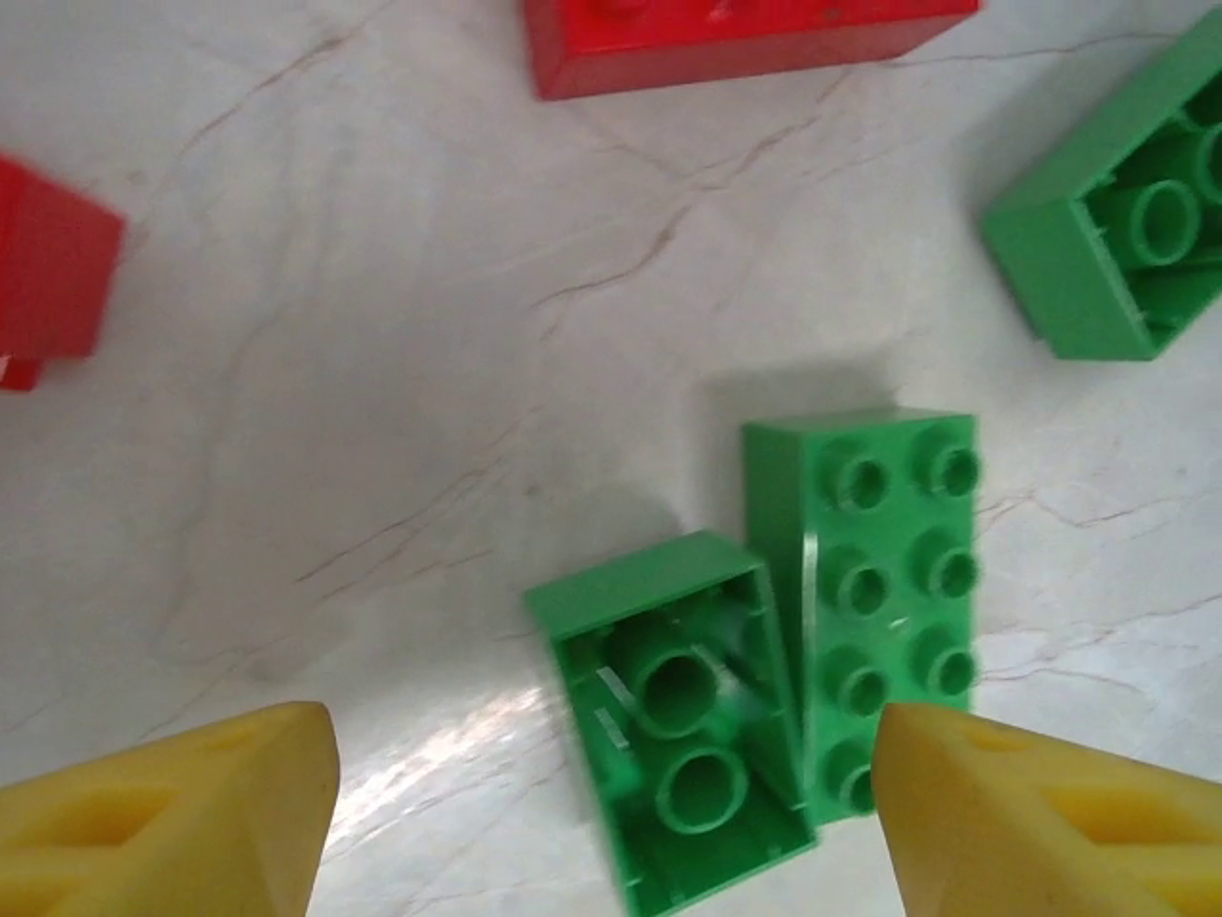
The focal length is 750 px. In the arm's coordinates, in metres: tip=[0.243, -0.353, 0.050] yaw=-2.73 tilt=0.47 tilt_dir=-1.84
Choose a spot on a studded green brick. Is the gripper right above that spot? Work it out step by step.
Studded green brick: at (869, 602)
Going straight down, the gripper lands at: (581, 709)
Gap right in the image ≈ 0.044 m
Gap up in the image ≈ 0.011 m
Image right, in the arm's axes = (cos(yaw), sin(yaw)) = (cos(-2.73), sin(-2.73)) = (-0.916, -0.400)
Image up, in the arm's axes = (-sin(yaw), cos(yaw)) = (0.400, -0.916)
Move = gap right × image right + gap up × image up = 0.044 × (-0.916, -0.400) + 0.011 × (0.400, -0.916) = (-0.036, -0.028) m
New position = tip + move = (0.243, -0.353) + (-0.036, -0.028) = (0.207, -0.381) m
Distance to move = √((-0.036)² + (-0.028)²) = 0.046 m
Lined up (within 0.02 m)? 0.046 ≥ 0.02, so no
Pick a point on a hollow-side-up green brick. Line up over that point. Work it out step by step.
Hollow-side-up green brick: at (669, 765)
Going straight down, the gripper lands at: (581, 709)
Gap right in the image ≈ 0.012 m
Gap up in the image ≈ -0.010 m
Image right, in the arm's axes = (cos(yaw), sin(yaw)) = (cos(-2.73), sin(-2.73)) = (-0.916, -0.400)
Image up, in the arm's axes = (-sin(yaw), cos(yaw)) = (0.400, -0.916)
Move = gap right × image right + gap up × image up = 0.012 × (-0.916, -0.400) + (-0.010) × (0.400, -0.916) = (-0.015, 0.004) m
New position = tip + move = (0.243, -0.353) + (-0.015, 0.004) = (0.228, -0.349) m
Distance to move = √((-0.015)² + 0.004²) = 0.016 m
Already lined up (within 0.02 m)? 0.016 < 0.02, so yes
